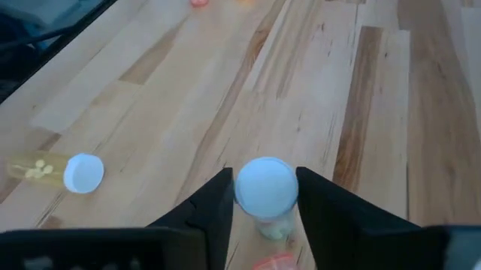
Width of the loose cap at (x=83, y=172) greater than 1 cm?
Yes.

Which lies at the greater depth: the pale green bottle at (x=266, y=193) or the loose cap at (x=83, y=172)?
The loose cap, I'd say.

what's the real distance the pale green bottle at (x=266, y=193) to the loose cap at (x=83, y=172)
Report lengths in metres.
About 0.135 m, straight-line.

